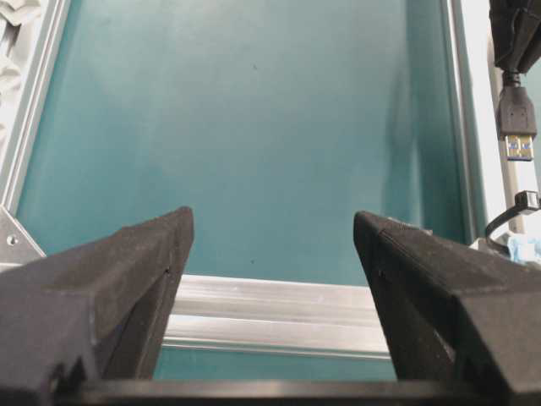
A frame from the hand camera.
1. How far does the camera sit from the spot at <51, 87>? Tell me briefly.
Roughly 31 cm from the viewpoint.
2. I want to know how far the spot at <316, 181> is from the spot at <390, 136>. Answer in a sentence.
The distance is about 5 cm.
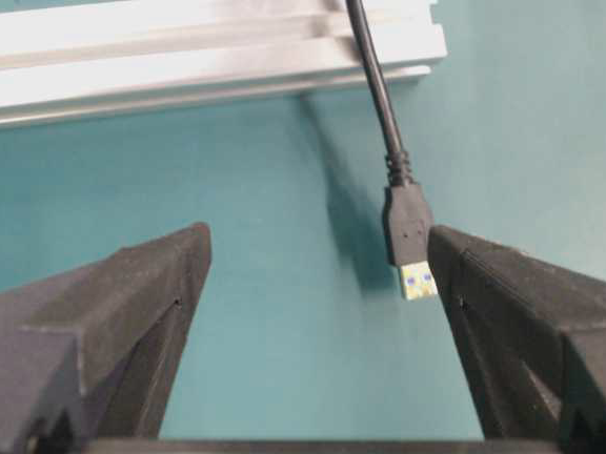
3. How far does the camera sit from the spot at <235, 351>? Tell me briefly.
Roughly 24 cm from the viewpoint.
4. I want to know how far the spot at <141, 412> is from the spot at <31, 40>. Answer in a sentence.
The distance is about 14 cm.
